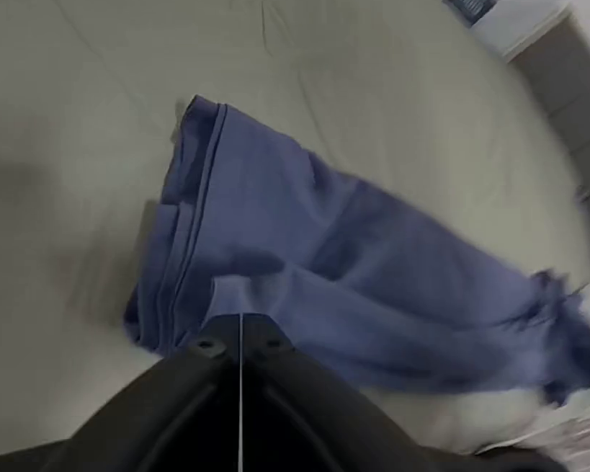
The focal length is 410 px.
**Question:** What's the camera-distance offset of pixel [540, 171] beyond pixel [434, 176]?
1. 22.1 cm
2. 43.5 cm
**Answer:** 2. 43.5 cm

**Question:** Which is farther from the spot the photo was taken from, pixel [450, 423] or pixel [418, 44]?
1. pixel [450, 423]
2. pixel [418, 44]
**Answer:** 2. pixel [418, 44]

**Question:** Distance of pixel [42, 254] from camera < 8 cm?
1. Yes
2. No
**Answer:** 2. No

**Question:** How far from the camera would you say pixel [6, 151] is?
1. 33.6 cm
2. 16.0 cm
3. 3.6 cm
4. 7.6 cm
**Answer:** 2. 16.0 cm

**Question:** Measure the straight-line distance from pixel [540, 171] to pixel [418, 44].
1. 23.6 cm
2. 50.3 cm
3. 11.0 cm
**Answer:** 2. 50.3 cm

